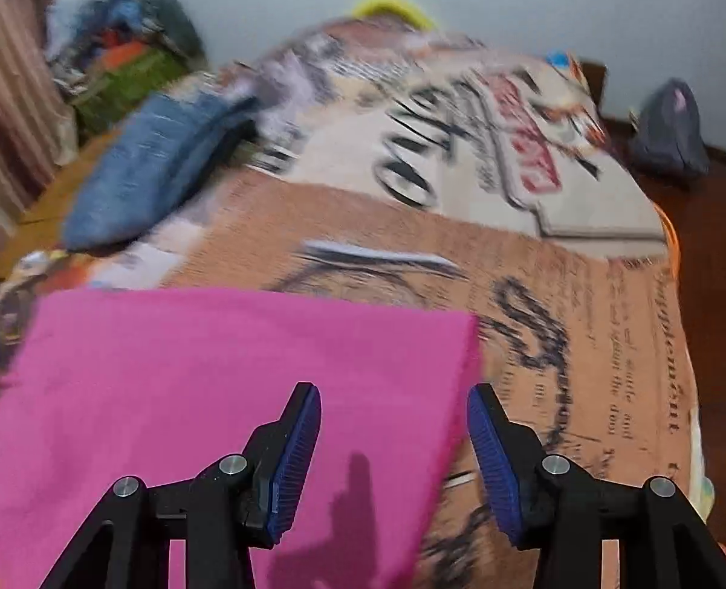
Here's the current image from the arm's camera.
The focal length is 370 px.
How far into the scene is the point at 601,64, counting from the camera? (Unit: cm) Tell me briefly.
The point at 601,64 appears at a camera distance of 62.5 cm.
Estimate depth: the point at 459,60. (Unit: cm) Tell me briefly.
The distance between the lens and the point at 459,60 is 49.2 cm.
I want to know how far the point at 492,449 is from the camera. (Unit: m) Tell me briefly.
The point at 492,449 has a depth from the camera of 0.082 m.
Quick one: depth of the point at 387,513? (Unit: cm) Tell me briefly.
The distance between the lens and the point at 387,513 is 14.6 cm.
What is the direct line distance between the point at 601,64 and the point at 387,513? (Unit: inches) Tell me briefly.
Between the point at 601,64 and the point at 387,513, the distance is 38.3 in.
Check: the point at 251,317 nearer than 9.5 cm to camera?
No
